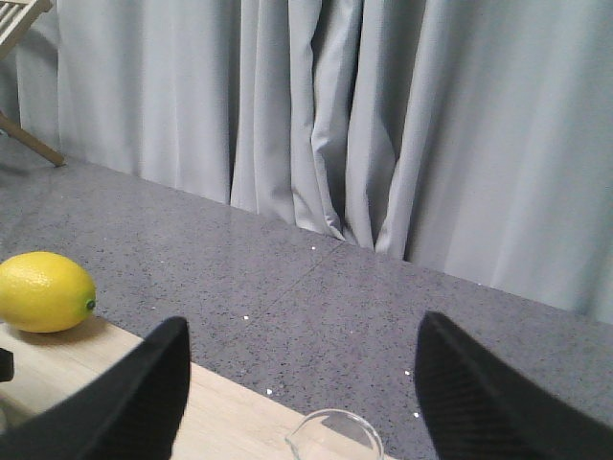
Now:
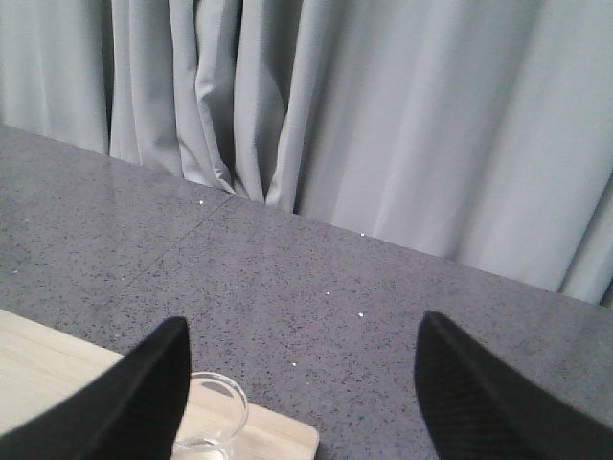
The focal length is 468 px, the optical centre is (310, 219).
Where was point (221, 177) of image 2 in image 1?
[332, 224]
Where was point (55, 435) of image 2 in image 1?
on the gripper
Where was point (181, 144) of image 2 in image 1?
[295, 194]
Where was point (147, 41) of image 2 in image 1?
[270, 101]
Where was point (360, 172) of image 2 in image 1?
[475, 219]
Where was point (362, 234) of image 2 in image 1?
[479, 283]
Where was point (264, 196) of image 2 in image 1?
[374, 243]
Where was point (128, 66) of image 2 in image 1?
[252, 124]
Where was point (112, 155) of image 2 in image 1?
[233, 205]
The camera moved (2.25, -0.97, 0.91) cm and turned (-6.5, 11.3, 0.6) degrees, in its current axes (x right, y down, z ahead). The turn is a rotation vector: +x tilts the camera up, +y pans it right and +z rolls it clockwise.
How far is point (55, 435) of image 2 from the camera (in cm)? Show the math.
Same point in image 1: it moves with the camera, so can't triangulate
Depth ~ 6.7 cm
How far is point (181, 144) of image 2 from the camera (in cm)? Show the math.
Same point in image 1: (295, 194)
Lens distortion: small
Without the rotation = (295, 194) rotated by (6.5, -11.3, -0.6) degrees = (199, 139)
Disparity in x = 199 - 181 = 18 px
Pixels from centre = 199 - 310 = -111 px
Depth = (focal length * move right - pixels from centre * move ahead) / disparity = (468 * 2.25 - (-111) * 0.91) / 18 = (1053 - (-101.01)) / 18 = 1154.01 / 18 = 64.1 cm
